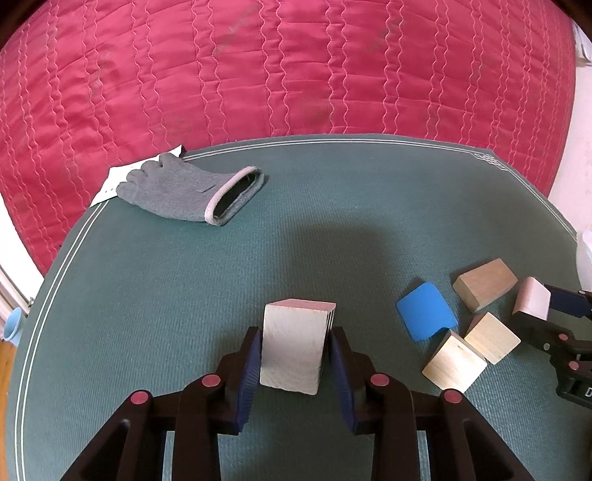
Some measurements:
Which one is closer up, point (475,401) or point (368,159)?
point (475,401)
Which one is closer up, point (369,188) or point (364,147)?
point (369,188)
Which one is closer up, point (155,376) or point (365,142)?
point (155,376)
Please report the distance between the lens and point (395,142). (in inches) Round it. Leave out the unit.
15
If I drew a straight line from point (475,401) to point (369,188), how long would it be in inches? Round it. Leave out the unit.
9
